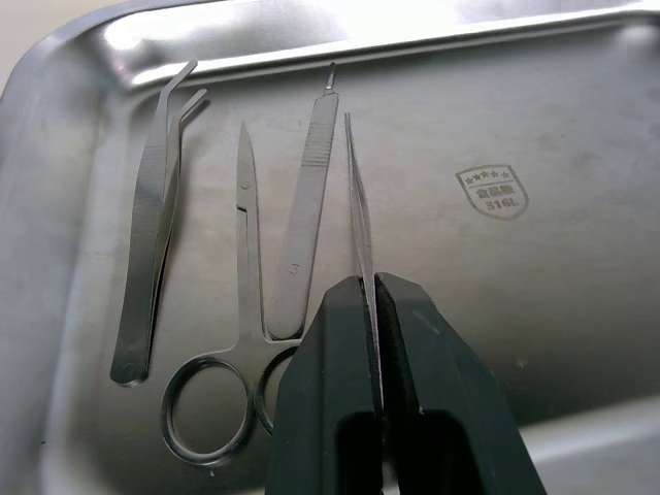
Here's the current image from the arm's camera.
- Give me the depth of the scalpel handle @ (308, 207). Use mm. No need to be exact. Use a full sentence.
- The distance between the lens and the scalpel handle @ (308, 207) is 125 millimetres.
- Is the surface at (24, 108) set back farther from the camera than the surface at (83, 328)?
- Yes.
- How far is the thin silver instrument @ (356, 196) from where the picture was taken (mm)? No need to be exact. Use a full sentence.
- The camera is separated from the thin silver instrument @ (356, 196) by 127 millimetres.
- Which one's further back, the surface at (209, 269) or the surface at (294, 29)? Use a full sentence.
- Out of the surface at (209, 269) and the surface at (294, 29), the one further from the camera is the surface at (294, 29).
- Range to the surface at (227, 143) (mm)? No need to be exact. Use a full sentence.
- The z-distance from the camera to the surface at (227, 143) is 142 millimetres.
